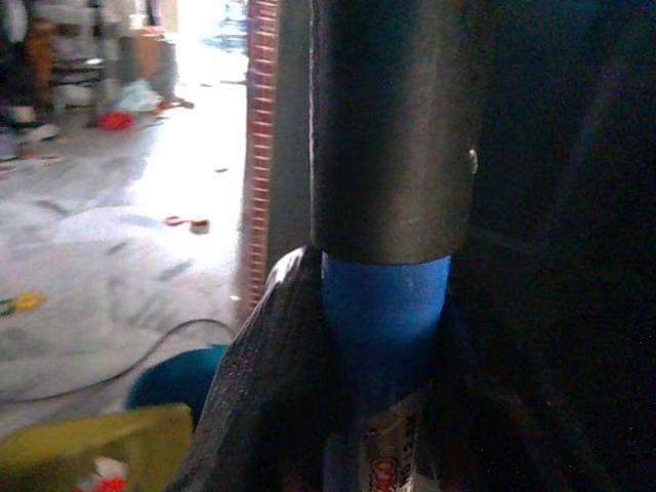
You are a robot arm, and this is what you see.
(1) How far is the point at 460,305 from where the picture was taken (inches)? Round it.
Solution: Approximately 3 inches
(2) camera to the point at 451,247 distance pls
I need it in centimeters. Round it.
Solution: Approximately 6 centimeters
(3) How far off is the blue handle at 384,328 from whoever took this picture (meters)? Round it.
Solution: Approximately 0.06 meters
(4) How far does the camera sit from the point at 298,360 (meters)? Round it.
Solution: Approximately 0.06 meters
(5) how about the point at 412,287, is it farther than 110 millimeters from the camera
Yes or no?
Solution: No
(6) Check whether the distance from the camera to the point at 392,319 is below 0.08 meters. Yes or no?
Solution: Yes
